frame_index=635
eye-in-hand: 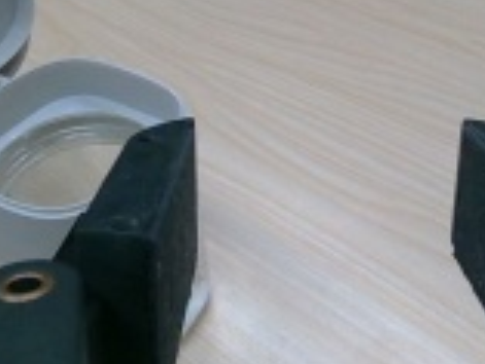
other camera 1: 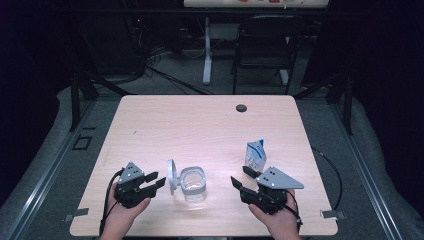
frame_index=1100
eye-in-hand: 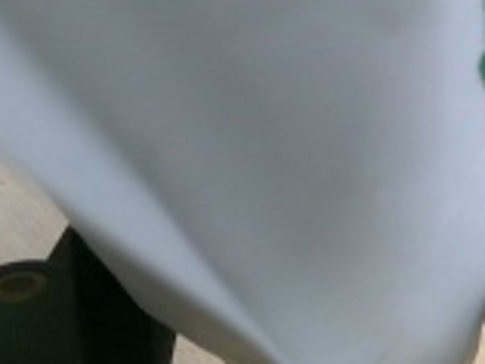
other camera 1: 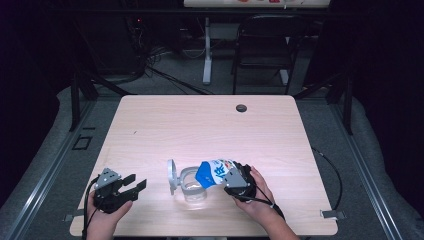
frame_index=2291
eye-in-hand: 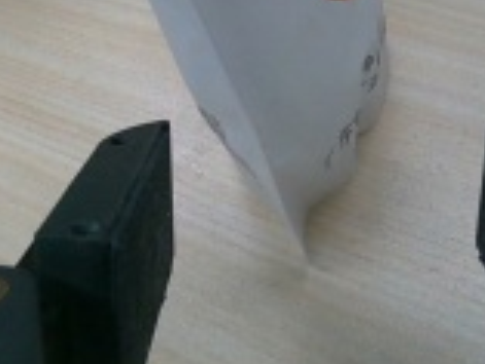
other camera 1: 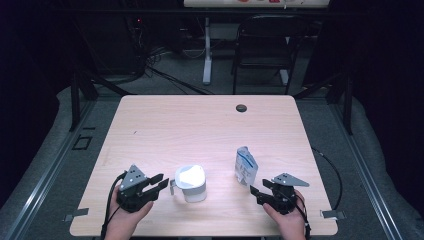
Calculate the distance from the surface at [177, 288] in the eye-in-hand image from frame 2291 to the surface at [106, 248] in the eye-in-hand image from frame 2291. Approximately 8.8 cm.
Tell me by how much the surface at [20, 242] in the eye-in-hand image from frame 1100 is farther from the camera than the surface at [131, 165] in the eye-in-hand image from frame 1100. 10.1 cm farther.
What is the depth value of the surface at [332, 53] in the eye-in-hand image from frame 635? Somewhere near 43.7 cm.
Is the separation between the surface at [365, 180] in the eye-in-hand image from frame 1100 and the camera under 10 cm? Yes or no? Yes.
